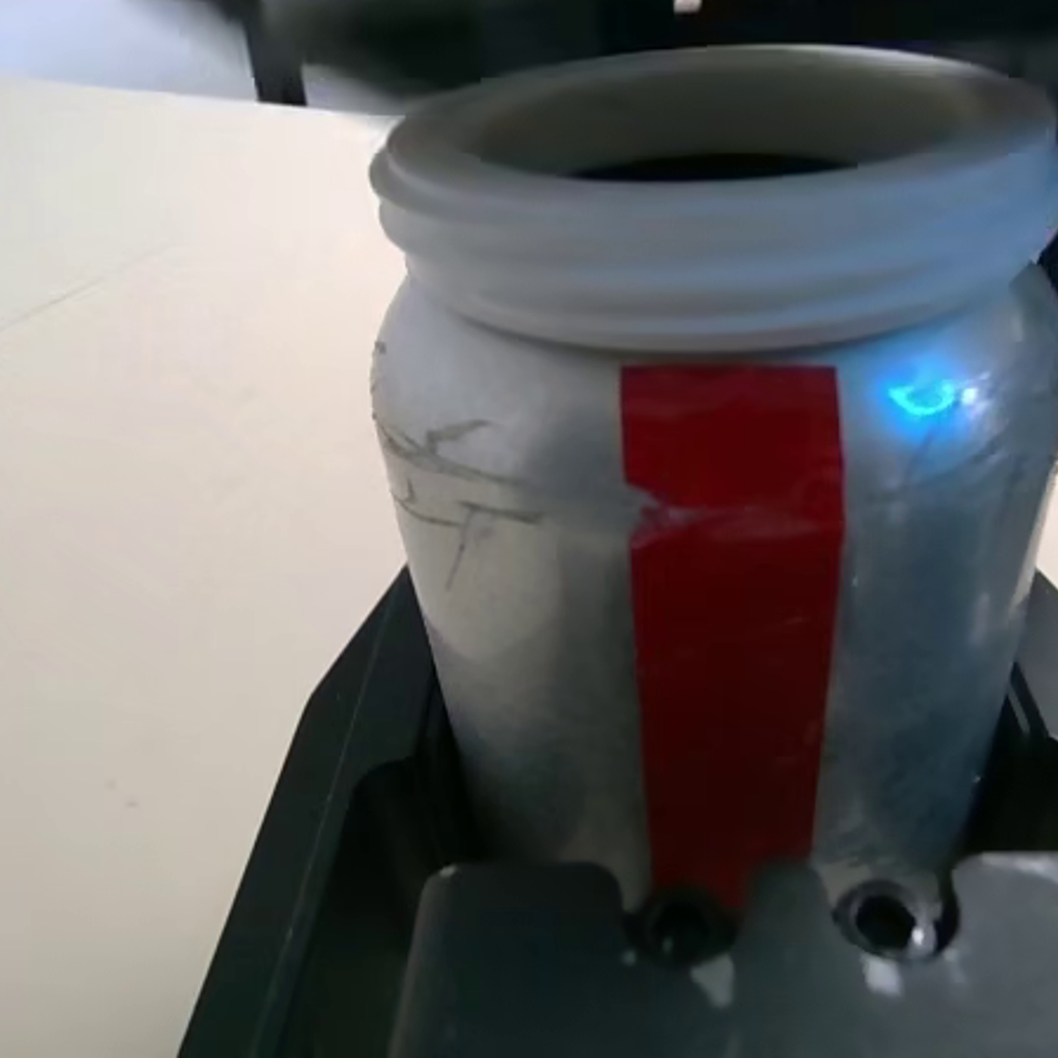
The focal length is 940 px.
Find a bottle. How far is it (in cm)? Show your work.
Location: (726, 611)
Opposite edges: (389, 479), (1049, 479)
Span in pixels = 1049 − 389 = 660 px
True span ≈ 5.3 cm
Distance = focal length × true span ÷ span in pixels = 940 × 5.3 ÷ 660 = 7.5 cm
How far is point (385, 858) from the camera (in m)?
0.08
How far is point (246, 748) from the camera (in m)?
0.22
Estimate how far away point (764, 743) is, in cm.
7.6
